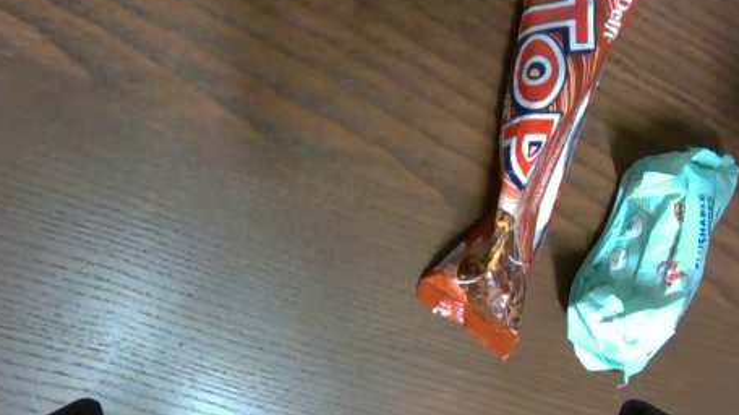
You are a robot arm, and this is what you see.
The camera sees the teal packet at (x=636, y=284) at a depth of 242 mm.
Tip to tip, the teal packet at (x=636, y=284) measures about 113 mm.
